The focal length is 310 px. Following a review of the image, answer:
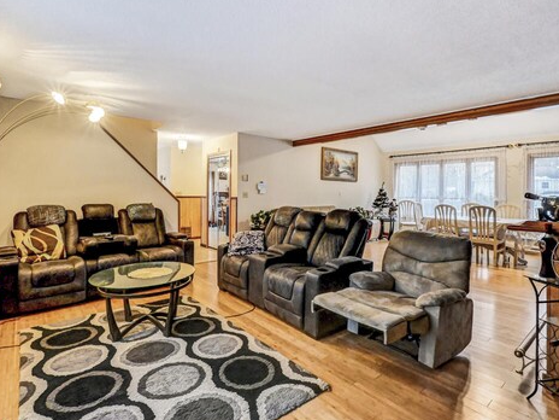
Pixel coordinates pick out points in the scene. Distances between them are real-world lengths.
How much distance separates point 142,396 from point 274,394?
0.84 meters

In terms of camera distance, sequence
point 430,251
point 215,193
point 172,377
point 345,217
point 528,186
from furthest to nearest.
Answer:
point 215,193 → point 528,186 → point 345,217 → point 430,251 → point 172,377

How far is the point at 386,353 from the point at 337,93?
2.69m

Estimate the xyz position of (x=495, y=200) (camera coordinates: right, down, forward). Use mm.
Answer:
(4822, -226, 6970)

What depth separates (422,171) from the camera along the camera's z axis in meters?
8.33

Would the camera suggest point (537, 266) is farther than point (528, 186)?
No

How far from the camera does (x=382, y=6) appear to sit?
1.81 meters

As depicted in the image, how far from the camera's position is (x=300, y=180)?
279 inches

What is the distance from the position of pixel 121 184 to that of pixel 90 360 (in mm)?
3052

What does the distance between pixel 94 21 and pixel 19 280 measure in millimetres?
2762

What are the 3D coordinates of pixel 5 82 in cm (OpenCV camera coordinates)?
(-302, -141, 331)

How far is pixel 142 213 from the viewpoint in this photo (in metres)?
4.65

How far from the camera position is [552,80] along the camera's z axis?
297 cm

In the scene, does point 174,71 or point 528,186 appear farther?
point 528,186

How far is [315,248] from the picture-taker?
3.65 meters

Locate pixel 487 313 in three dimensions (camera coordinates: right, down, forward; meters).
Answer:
(2.30, 1.13, 3.53)

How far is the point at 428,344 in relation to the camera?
229 cm

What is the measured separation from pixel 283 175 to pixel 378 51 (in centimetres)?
443

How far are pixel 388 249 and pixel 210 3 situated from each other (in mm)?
2508

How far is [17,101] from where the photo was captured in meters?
3.99

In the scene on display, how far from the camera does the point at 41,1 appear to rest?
1.80 metres

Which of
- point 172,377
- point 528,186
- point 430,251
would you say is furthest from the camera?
point 528,186
